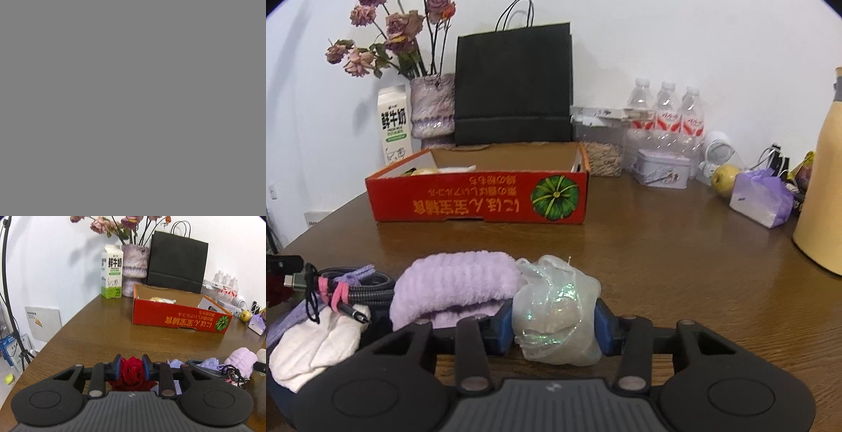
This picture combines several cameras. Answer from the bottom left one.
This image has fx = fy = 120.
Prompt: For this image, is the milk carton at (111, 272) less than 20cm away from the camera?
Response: No

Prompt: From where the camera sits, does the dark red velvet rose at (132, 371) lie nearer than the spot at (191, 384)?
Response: No

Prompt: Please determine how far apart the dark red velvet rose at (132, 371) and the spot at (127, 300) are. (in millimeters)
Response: 420mm

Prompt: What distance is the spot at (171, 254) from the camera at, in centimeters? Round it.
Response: 45cm

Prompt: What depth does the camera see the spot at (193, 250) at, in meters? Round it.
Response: 0.42m

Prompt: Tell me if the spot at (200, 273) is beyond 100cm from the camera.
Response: No

